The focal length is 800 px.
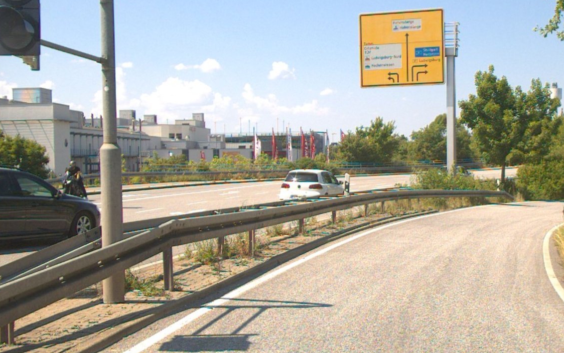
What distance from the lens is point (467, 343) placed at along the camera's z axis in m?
7.37

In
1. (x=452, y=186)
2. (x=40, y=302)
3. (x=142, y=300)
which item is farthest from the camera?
(x=452, y=186)

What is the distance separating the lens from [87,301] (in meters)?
8.99

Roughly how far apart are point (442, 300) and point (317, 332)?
2555 millimetres

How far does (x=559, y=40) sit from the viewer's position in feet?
49.0

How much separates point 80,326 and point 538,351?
4.15m

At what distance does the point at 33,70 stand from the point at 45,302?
188 cm

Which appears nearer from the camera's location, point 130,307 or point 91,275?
point 91,275

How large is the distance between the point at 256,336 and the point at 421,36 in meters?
32.9

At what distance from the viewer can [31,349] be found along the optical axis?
21.1 ft

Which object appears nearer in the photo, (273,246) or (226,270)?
(226,270)

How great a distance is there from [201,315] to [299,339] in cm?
136

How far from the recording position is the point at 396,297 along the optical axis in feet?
32.7

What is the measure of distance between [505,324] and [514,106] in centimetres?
4218

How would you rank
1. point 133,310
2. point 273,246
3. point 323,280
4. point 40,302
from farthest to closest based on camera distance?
point 273,246 → point 323,280 → point 133,310 → point 40,302

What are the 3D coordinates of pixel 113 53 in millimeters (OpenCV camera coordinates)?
(-1773, -1246, 8712)

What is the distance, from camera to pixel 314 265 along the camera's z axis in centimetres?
1330

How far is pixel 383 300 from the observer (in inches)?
387

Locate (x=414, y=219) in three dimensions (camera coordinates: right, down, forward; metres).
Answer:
(4.33, 1.33, 25.99)

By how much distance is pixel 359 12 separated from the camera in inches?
1560

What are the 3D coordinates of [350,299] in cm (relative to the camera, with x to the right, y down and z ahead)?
(83, 144, 982)

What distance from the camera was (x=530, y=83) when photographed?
5756 centimetres

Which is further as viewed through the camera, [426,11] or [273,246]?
[426,11]
